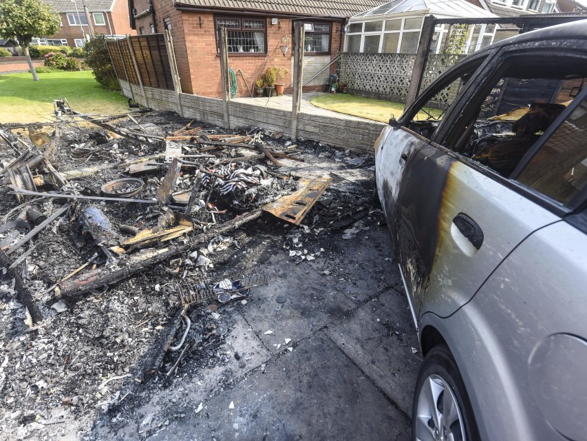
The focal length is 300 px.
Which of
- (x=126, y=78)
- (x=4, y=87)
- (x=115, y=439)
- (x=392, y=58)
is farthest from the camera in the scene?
(x=4, y=87)

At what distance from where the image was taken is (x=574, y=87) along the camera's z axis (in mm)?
2340

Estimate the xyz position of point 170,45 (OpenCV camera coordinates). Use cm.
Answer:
(-429, -607, 1008)

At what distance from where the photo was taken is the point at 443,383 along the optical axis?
1446mm

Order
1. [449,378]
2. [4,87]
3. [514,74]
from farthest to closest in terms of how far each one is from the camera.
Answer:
[4,87], [514,74], [449,378]

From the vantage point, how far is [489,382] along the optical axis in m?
1.11

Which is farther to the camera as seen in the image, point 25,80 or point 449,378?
point 25,80

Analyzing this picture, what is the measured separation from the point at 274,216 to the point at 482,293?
2.88 metres

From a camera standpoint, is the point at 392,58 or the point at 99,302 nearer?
the point at 99,302

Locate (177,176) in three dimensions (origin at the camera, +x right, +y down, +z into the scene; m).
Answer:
(-1.74, -0.65, 4.33)

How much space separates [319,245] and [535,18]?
340 cm

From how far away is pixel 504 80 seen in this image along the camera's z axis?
349cm

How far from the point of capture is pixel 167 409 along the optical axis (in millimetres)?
1996

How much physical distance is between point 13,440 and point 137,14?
766 inches

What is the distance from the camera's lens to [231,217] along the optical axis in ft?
14.0

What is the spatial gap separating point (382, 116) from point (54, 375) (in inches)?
379

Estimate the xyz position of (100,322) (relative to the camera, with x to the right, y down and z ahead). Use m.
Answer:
(-1.77, 0.93, 2.62)

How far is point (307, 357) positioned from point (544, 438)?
1.65 meters

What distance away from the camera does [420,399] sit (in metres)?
1.64

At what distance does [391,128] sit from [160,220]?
9.77 ft

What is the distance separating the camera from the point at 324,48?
1425 centimetres

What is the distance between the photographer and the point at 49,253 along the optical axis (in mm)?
3414

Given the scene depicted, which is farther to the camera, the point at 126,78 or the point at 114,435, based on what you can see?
the point at 126,78
